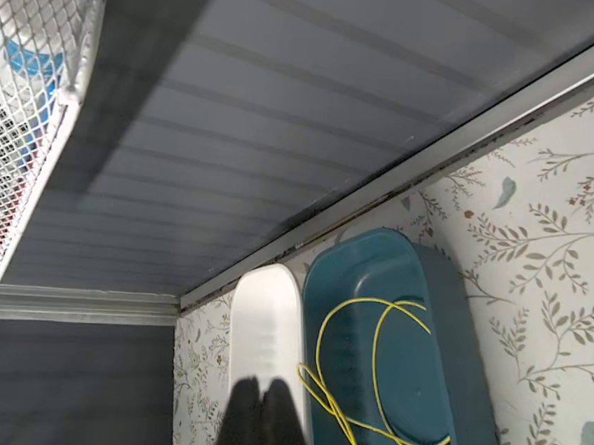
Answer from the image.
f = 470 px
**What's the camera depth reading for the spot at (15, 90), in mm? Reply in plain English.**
182 millimetres, roughly.

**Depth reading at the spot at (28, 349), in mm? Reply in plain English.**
Somewhere near 845 millimetres.

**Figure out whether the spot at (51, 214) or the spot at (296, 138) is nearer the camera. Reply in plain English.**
It looks like the spot at (296, 138) is nearer.

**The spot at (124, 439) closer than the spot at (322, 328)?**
no

